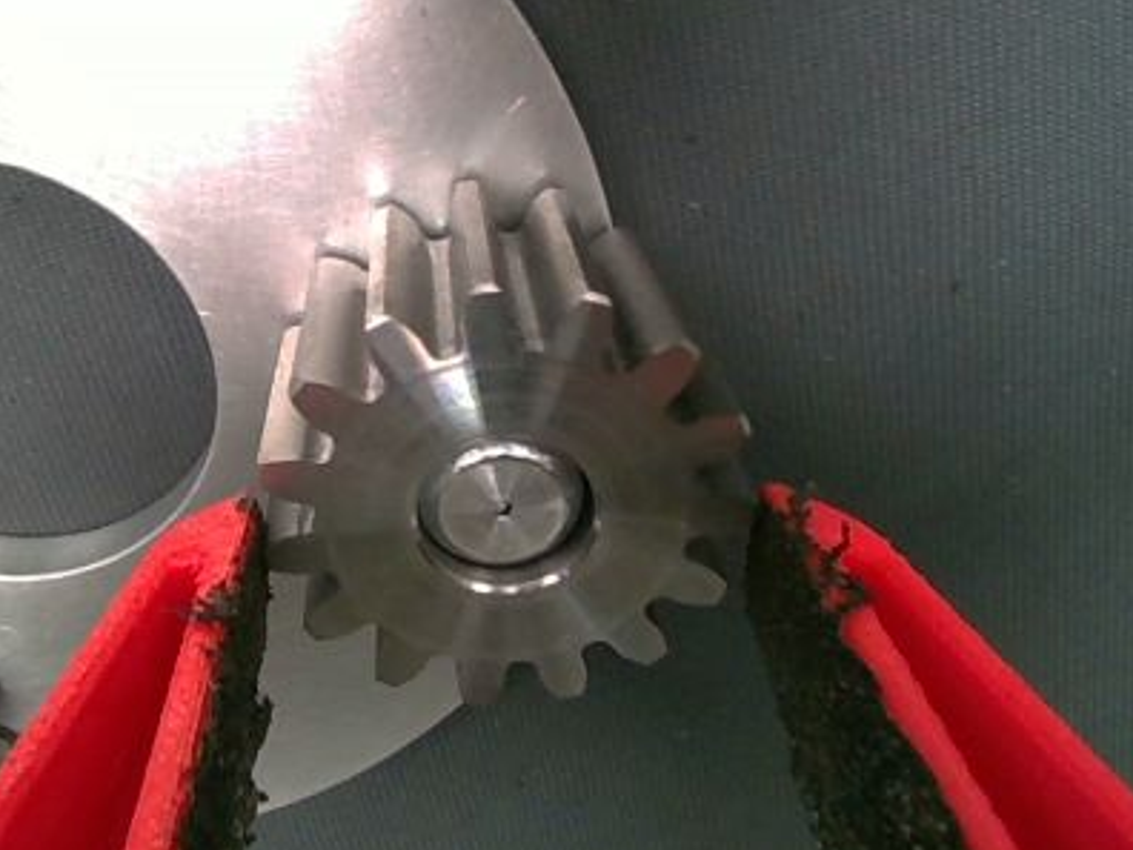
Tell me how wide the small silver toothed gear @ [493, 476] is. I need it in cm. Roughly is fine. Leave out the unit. 4
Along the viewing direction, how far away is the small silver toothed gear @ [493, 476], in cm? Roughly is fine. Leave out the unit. 9
